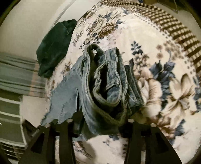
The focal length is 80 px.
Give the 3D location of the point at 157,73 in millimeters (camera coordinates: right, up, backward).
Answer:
(178, 35, -191)

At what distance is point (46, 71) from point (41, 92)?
65.3 cm

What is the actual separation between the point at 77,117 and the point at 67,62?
643mm

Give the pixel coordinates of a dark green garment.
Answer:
(54,47)

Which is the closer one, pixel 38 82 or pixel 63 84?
pixel 63 84

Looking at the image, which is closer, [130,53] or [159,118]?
[159,118]

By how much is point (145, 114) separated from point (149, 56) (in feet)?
0.621

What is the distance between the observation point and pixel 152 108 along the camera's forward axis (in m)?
0.184

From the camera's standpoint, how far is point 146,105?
19.7 centimetres

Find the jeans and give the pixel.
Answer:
[105,80]

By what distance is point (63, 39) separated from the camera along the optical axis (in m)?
0.750

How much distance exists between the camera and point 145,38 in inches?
8.90

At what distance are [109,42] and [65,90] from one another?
0.303 meters

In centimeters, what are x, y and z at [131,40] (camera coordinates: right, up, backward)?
(13.2, 18.7, -26.5)

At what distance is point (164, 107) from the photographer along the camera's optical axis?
160 mm

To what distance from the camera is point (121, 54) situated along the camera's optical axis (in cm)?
28.8

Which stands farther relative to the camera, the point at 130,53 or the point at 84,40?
the point at 84,40

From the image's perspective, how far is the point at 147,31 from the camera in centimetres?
21.8

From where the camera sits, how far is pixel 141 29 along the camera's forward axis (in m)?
0.237
